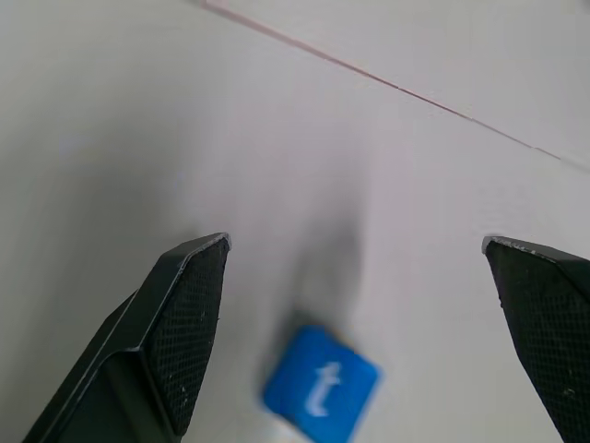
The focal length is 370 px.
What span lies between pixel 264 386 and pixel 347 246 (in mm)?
65

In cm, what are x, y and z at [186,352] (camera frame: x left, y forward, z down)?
(2.0, 7.0, 2.5)

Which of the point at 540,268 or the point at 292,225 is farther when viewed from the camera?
the point at 292,225

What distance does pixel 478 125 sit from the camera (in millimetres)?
237

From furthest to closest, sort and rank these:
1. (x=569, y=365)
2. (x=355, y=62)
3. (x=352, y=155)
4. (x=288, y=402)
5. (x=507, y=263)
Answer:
(x=355, y=62) > (x=352, y=155) > (x=288, y=402) > (x=507, y=263) > (x=569, y=365)

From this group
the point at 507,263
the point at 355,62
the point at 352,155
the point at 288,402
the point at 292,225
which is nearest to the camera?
the point at 507,263

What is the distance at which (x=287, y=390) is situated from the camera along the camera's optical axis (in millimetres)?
116

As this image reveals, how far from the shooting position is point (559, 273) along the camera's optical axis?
0.070 metres

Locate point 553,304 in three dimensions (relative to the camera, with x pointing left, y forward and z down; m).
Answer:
(-0.052, 0.071, 0.016)

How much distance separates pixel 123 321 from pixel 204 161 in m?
0.095

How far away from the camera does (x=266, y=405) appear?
11.4 cm

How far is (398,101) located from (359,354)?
0.494 feet

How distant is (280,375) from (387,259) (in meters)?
0.069

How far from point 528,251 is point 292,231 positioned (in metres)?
0.086

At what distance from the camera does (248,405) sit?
0.368 feet

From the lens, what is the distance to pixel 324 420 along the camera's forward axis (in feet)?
0.369

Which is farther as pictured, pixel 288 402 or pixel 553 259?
pixel 288 402

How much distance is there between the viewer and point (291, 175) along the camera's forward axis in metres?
0.160

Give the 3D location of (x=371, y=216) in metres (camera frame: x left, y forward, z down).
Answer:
(-0.037, 0.166, -0.002)

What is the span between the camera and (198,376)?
2.99 inches

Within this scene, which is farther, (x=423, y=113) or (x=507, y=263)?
(x=423, y=113)

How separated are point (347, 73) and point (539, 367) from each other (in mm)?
179

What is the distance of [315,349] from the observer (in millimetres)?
121
